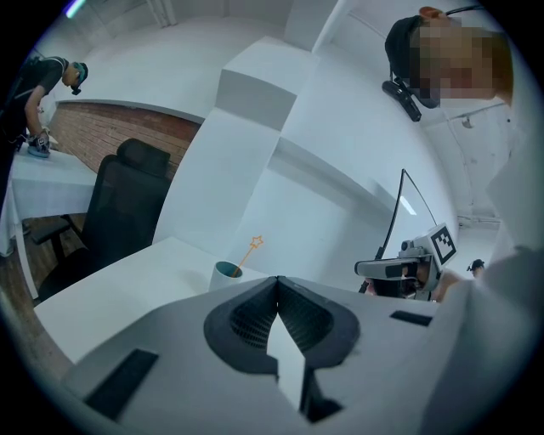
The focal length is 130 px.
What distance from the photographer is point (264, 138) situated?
1.954 feet

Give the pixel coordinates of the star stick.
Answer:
(249, 252)

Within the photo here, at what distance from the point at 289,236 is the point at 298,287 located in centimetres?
77.1

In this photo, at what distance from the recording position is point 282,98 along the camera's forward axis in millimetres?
473

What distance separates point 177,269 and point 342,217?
1037 millimetres

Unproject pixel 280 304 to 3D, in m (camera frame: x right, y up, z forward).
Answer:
(0.006, -0.076, 0.099)

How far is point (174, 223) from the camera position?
555 millimetres

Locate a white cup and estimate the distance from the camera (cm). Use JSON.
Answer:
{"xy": [225, 276], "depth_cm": 29.0}

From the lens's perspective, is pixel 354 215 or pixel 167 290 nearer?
pixel 167 290

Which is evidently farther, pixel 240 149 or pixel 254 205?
pixel 254 205

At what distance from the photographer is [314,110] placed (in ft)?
2.132

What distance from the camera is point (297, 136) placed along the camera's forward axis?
64.4cm

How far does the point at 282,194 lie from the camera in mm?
821

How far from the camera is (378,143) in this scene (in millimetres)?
762

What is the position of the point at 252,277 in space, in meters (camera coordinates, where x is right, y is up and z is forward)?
(-0.096, -0.285, 0.572)

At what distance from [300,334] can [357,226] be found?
109.8cm

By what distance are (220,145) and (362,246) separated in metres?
1.275

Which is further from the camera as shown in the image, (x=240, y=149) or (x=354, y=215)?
(x=354, y=215)

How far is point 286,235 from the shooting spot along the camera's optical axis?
846 millimetres
